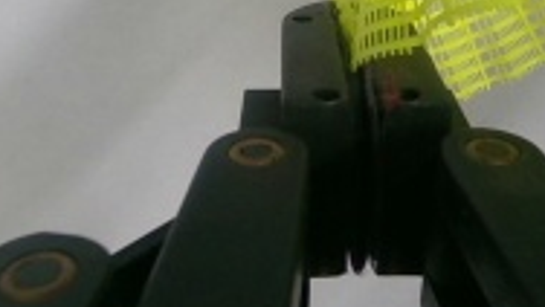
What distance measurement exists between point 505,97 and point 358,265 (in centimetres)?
13.1

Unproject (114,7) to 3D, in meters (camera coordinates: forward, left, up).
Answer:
(0.170, 0.043, 0.040)

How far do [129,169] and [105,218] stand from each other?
1.4 centimetres

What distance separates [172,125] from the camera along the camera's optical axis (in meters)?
0.17

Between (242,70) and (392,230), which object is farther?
(242,70)

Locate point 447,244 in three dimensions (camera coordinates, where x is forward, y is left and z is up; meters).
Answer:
(0.084, -0.023, -0.012)

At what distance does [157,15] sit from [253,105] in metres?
0.09

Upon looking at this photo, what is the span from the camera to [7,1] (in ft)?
0.53

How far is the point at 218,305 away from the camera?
0.06 m

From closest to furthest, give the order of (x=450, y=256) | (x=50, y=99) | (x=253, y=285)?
(x=253, y=285)
(x=450, y=256)
(x=50, y=99)

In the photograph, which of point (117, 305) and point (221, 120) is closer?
point (117, 305)

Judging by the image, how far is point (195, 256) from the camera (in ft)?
0.21

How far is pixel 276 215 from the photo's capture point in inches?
2.75

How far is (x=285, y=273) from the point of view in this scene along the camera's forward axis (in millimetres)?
62

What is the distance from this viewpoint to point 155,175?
0.564ft

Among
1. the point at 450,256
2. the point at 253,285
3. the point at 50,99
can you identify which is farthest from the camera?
the point at 50,99

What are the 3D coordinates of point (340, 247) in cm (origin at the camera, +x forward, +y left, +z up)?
(9.3, -1.0, -1.4)

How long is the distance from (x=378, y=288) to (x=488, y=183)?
4.72 inches

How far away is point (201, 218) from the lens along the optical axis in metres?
0.07

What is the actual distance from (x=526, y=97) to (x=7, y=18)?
161mm

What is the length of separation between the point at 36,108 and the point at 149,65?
1.21 inches

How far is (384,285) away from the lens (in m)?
0.19

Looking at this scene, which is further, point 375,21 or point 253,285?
point 375,21
